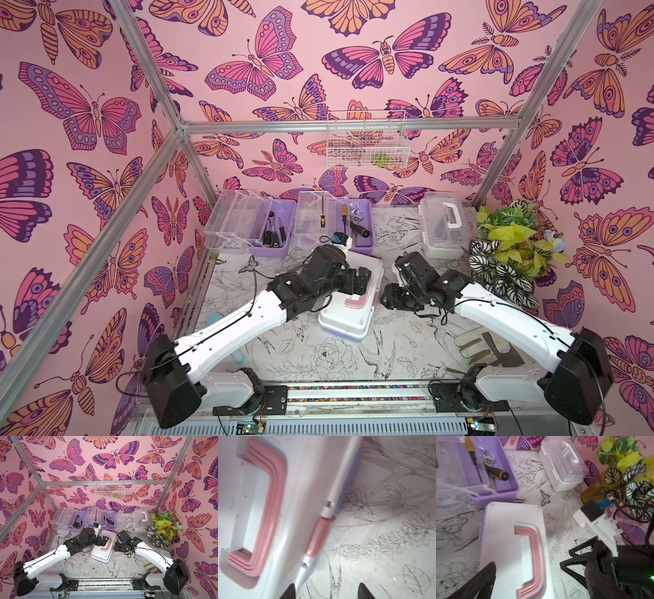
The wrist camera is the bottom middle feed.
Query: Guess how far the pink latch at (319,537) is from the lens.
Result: 0.131 m
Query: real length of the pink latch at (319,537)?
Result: 0.050 m
